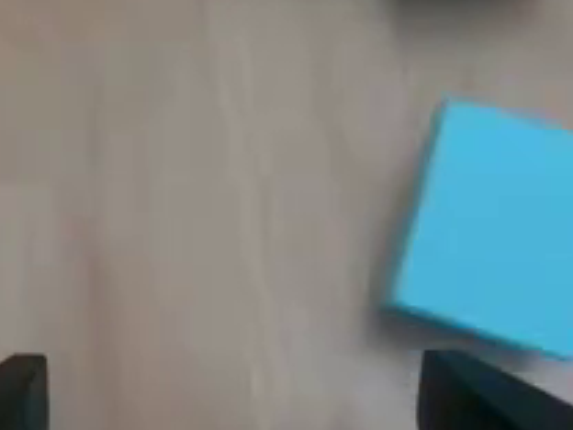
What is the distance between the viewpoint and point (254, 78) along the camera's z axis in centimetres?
17.0

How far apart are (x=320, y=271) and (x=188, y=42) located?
0.051m

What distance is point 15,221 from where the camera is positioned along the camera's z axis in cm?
13.3

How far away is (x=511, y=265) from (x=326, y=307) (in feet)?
0.104

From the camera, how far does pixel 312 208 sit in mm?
163

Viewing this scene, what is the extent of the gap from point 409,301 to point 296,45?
59 mm

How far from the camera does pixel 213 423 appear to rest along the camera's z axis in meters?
0.149

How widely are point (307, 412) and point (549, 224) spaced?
0.049m

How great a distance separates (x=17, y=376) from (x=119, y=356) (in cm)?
5.9

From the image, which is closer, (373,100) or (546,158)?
(546,158)

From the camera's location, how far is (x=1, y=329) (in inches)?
5.03

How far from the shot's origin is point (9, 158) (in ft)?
0.532

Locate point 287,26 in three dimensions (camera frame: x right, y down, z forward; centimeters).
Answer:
(0.0, -3.6, 17.5)

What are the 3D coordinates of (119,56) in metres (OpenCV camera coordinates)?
(-0.032, -0.031, 0.170)

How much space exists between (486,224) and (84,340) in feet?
0.219

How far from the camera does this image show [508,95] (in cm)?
17.2

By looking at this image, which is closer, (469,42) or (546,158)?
(546,158)

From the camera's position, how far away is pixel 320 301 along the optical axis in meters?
0.157

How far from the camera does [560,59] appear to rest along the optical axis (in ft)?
0.576

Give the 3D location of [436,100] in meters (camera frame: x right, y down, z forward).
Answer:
(0.027, -0.021, 0.171)

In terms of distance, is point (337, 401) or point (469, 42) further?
point (469, 42)
